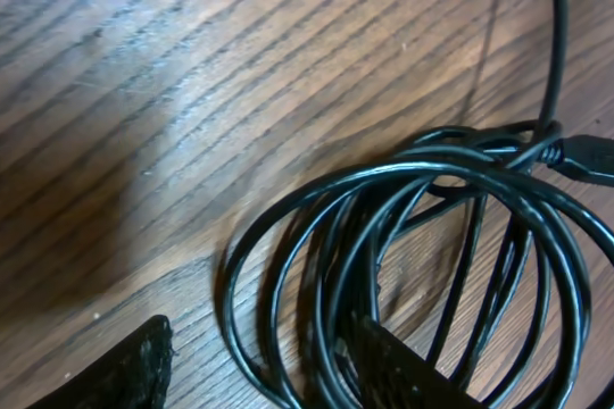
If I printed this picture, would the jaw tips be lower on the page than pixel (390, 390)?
No.
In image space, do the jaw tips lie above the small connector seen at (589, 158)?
No.
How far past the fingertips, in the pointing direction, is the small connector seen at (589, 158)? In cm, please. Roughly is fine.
Approx. 5 centimeters.
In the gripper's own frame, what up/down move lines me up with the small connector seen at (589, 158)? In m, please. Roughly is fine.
0.03 meters up.
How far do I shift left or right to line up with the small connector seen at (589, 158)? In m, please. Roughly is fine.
0.11 meters right.
